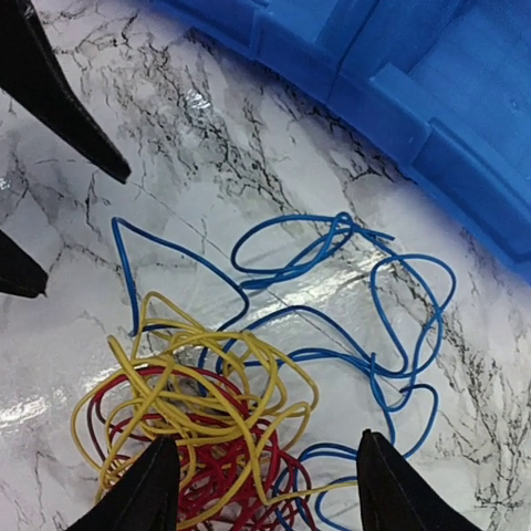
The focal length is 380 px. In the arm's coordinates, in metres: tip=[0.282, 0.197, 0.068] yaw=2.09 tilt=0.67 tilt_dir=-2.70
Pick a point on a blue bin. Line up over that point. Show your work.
Blue bin: at (495, 100)
Spot straight below the gripper: (264, 431)
Offset right in the picture: about 0.142 m
Offset up in the picture: about 0.166 m
Picture right, in the arm's axes = (cos(yaw), sin(yaw)) = (cos(2.09), sin(2.09)) = (-0.496, 0.868)
Picture up, in the arm's axes = (-sin(yaw), cos(yaw)) = (-0.868, -0.496)
Move = offset right * picture right + offset up * picture up = 0.142 * (-0.496, 0.868) + 0.166 * (-0.868, -0.496) = (-0.215, 0.041) m
Goal = tip + move = (0.282, 0.197) + (-0.215, 0.041) = (0.067, 0.238) m
Distance to move = sqrt((-0.215)^2 + 0.041^2) = 0.219 m
Lined up already (within 0.02 m)? 0.219 >= 0.02, so no
